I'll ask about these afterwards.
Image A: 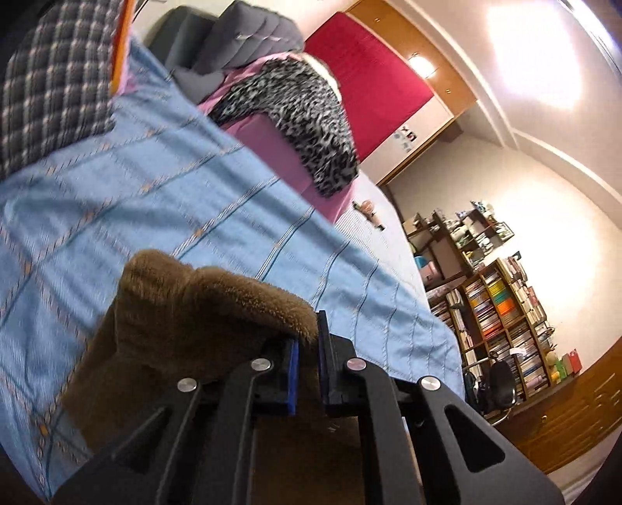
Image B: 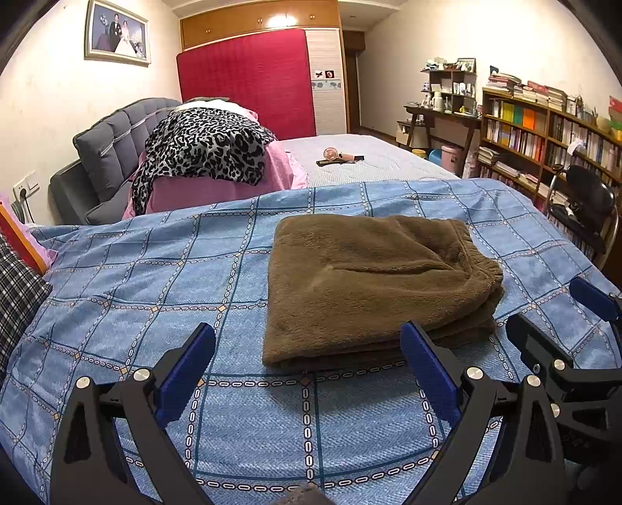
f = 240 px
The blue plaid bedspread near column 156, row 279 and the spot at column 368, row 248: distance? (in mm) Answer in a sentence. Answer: I'd say 397 millimetres.
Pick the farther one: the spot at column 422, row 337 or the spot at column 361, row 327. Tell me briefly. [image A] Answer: Probably the spot at column 422, row 337.
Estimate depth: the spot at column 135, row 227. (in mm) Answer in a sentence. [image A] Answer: I'd say 282 millimetres.
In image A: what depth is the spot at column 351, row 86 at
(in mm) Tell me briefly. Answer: About 2666 millimetres from the camera.
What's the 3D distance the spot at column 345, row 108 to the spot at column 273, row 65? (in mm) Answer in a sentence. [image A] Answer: That's roughly 2193 millimetres.
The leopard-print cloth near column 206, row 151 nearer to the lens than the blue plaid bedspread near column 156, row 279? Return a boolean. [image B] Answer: False
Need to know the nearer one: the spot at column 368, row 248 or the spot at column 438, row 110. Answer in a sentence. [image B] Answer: That's the spot at column 368, row 248.
